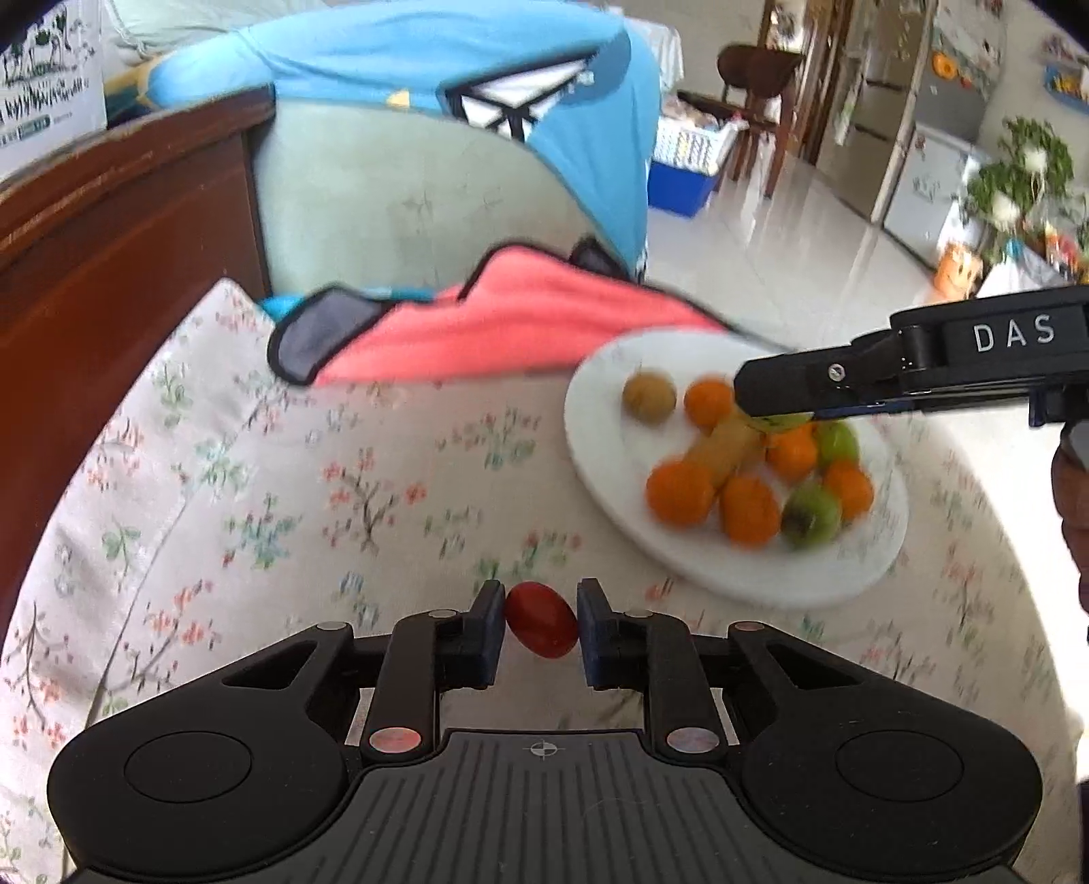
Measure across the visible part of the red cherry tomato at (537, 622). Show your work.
Physical size ≈ 1.7 cm
Edges: (519, 641), (562, 598)
Apparent size = √((562 - 519)² + (641 - 598)²) = 61 px
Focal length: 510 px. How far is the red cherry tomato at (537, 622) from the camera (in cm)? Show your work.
Distance = focal length · physical size / apparent size = 510 · 1.7 / 61 = 14.2 cm
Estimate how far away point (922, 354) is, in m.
0.08
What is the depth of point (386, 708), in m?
0.07
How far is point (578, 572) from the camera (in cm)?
20.8
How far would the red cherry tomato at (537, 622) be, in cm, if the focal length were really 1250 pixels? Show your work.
Distance = focal length · physical size / apparent size = 1250 · 1.7 / 61 = 34.8 cm
